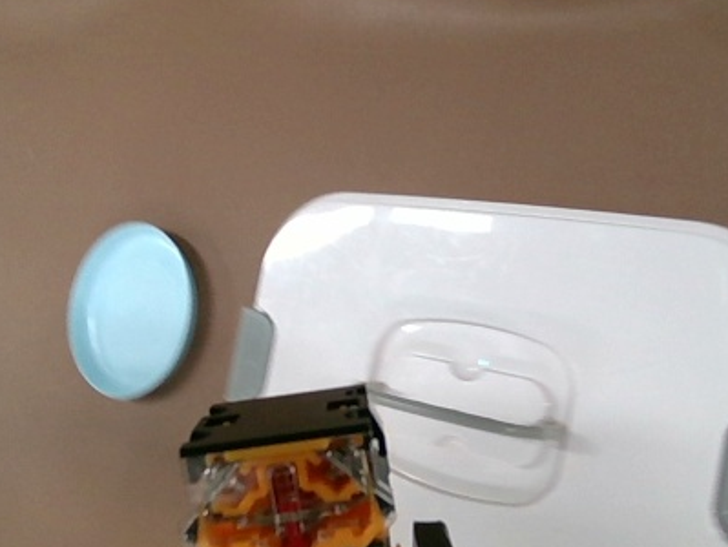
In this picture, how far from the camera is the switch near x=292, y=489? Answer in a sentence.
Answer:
The switch near x=292, y=489 sits about 117 mm away.
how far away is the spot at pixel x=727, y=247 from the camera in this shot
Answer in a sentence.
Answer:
It's about 339 mm away.
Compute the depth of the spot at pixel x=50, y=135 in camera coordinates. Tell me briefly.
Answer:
Close to 884 mm.
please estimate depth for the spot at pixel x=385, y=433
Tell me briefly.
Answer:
Close to 417 mm.
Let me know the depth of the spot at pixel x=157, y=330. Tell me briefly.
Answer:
Looks like 716 mm.
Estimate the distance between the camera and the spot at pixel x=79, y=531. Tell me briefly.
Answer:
746 mm, roughly.
